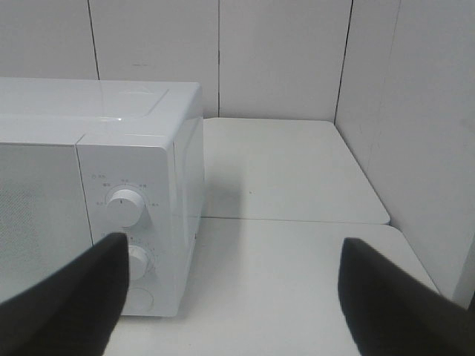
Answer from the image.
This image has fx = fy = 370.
Give me the range from the camera to the large white round power knob near 126,204. Roughly is fine.
386 mm.

For a two-finger grasp, how wide is the large white round power knob near 126,204? Roughly is fine.
35 mm.

